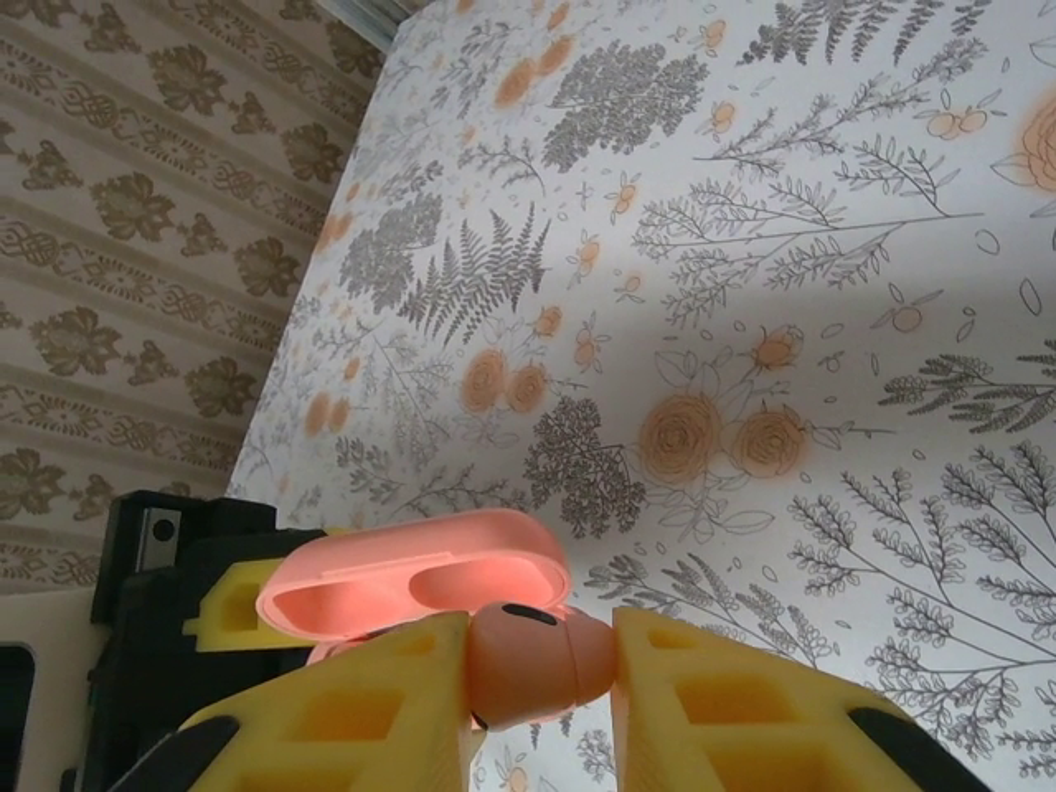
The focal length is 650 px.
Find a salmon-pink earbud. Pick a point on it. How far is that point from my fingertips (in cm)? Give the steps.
Where the fingertips would meet: pixel (541, 640), depth ≈ 9.3 cm
Salmon-pink earbud: pixel (537, 664), depth ≈ 8.3 cm
Ahead = object depth - fingertip depth = 8.3 - 9.3 = -1.0 cm
Right of the fingertips ≈ -0.1 cm
Down from the fingertips ≈ -0.1 cm
Straight-line distance = √(ahead² + right² + down²) = √((-1.0)² + (-0.1)² + (-0.1)²) = 1.0 cm
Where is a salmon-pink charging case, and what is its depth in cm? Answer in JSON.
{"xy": [342, 586], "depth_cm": 12.3}
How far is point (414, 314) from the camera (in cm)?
47.5
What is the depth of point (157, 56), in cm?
62.3
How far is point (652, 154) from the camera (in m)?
0.344
